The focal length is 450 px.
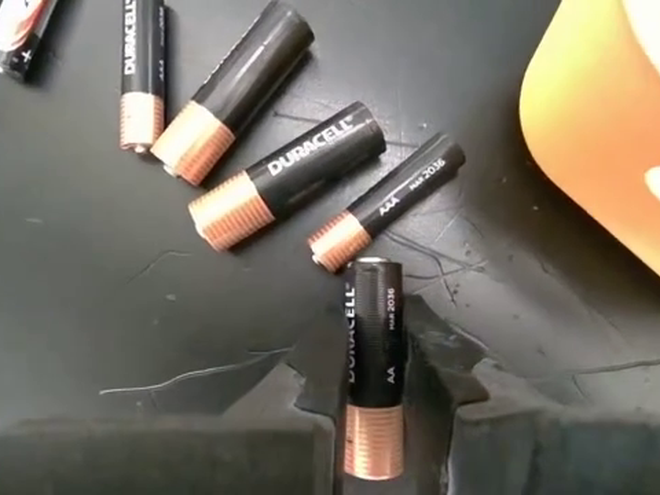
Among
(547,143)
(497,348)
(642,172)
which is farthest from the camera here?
(497,348)

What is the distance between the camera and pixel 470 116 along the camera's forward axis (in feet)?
0.41

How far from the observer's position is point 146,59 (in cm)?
11.5

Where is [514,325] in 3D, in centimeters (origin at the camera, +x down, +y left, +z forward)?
(2.1, -4.9, 12.0)

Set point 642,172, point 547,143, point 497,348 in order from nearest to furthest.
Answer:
1. point 642,172
2. point 547,143
3. point 497,348

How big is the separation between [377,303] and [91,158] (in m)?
0.09

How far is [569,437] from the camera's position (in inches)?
1.49

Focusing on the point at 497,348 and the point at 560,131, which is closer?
the point at 560,131

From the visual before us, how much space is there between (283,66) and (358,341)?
0.227 feet

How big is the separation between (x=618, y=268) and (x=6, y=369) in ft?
0.56

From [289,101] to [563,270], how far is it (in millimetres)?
87

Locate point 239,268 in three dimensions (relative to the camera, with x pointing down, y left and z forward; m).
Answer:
(0.006, 0.025, 0.123)

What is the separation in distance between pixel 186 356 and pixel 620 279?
11.8 cm

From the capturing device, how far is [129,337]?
12.3 centimetres

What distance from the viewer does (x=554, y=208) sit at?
4.74 inches

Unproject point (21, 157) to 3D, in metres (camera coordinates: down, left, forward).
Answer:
(-0.026, 0.090, 0.127)

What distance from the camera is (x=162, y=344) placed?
0.12 meters

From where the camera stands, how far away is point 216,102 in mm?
107

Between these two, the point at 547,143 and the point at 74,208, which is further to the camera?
the point at 74,208

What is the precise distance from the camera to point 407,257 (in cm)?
12.1

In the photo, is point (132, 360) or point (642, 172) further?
point (132, 360)

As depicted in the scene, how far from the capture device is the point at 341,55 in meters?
0.13

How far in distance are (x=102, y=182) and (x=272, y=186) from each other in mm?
55
